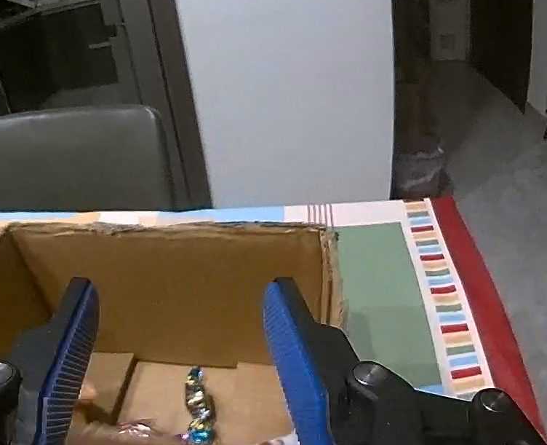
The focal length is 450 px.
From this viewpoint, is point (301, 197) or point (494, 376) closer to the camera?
point (494, 376)

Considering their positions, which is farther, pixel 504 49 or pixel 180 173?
pixel 504 49

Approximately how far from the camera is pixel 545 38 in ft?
6.237

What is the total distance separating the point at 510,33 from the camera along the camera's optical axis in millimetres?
2278

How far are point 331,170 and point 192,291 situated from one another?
114.8 centimetres

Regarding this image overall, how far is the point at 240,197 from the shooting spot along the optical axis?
147.9cm

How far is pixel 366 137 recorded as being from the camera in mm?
1335

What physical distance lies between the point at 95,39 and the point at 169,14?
2.252 meters

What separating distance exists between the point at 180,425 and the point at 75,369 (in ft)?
0.841

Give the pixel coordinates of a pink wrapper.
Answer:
[138, 430]

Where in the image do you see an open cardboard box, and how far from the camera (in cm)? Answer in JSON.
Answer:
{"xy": [174, 269], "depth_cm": 29.5}

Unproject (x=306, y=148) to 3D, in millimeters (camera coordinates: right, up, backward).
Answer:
(104, 223, -1360)

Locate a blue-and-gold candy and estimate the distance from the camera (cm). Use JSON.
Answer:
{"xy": [196, 400], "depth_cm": 32.1}

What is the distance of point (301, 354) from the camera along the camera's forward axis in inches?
3.74

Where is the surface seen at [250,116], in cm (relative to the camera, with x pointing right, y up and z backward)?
(-6.4, 31.0, -130.3)

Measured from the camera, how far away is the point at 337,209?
21.05 inches

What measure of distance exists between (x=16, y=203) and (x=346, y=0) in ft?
3.124

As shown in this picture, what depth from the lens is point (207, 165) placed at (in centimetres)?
141.0

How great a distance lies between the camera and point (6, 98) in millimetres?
1369

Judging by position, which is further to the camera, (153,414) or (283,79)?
(283,79)
